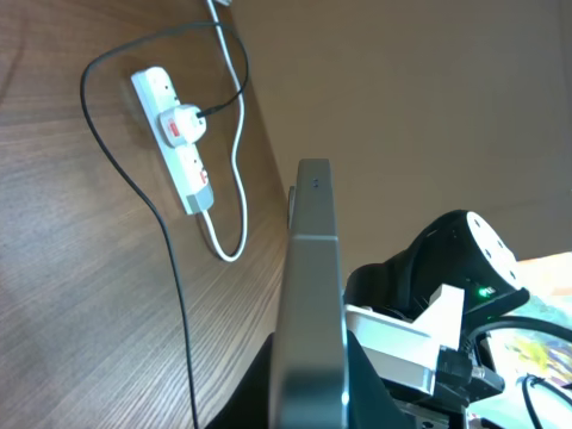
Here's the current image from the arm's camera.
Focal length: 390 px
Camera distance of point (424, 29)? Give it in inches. Approximately 30.6 in
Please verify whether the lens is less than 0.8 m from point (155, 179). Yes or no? Yes
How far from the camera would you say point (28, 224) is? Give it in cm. Approximately 34.4 cm
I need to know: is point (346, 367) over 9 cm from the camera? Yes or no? No
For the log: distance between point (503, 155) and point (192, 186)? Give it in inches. Approximately 26.2 in
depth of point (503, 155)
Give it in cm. Approximately 81.3 cm
